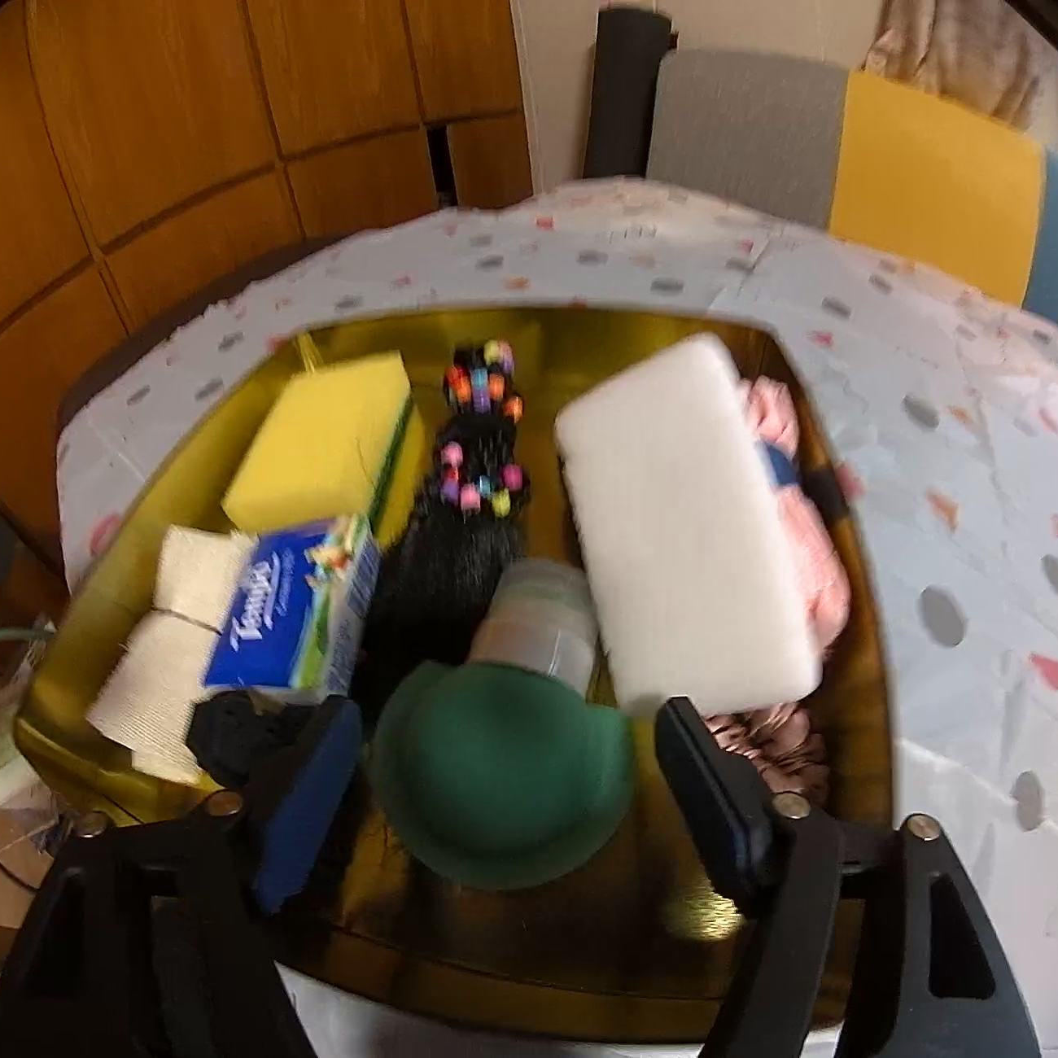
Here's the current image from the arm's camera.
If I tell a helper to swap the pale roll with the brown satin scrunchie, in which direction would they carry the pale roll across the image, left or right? Right
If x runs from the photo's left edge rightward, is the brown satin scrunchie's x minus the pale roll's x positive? Yes
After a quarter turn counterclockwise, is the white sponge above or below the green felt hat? Above
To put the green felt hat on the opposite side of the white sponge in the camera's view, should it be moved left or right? Right
